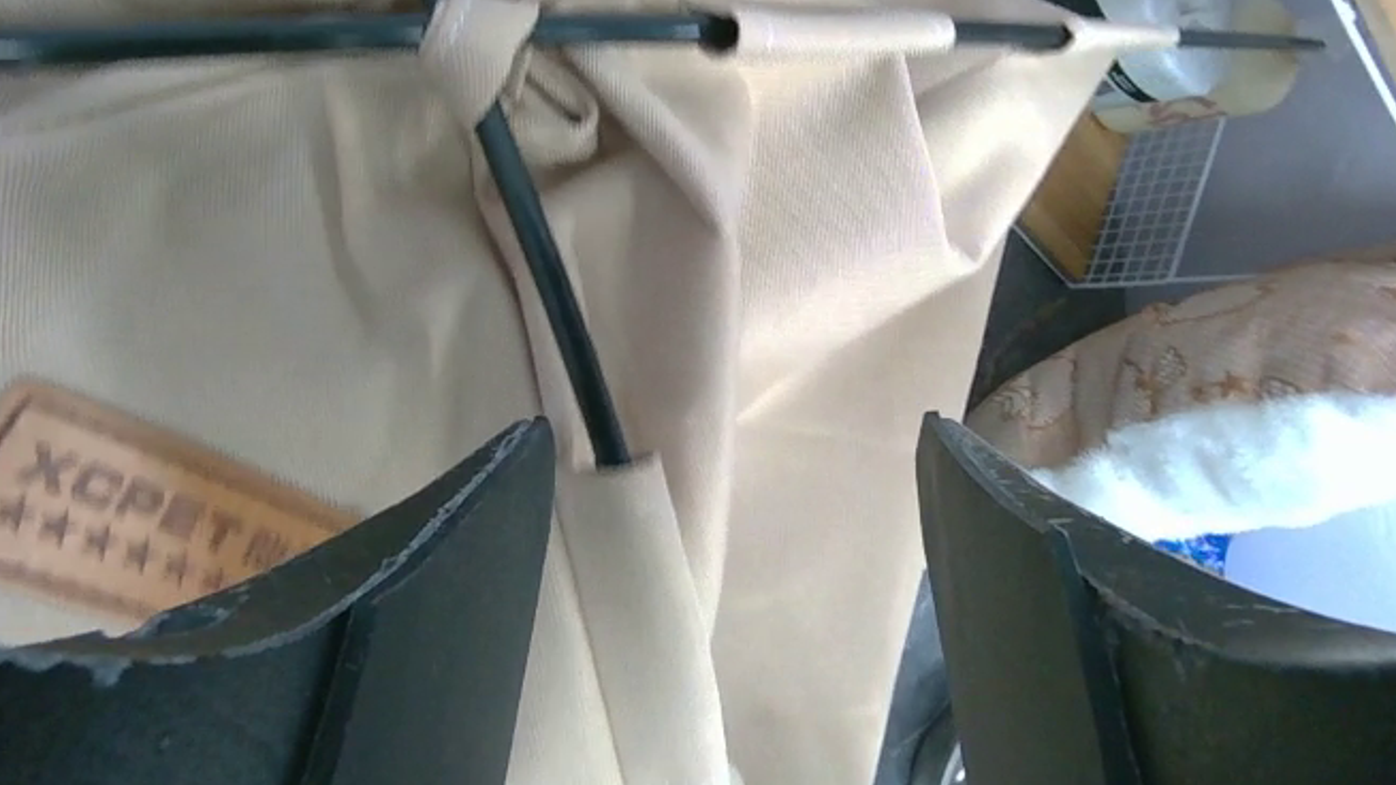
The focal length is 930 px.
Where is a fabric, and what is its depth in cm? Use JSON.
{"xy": [1288, 399], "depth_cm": 38.3}
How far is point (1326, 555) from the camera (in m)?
0.70
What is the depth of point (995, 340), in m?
0.63
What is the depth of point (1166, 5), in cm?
52.4
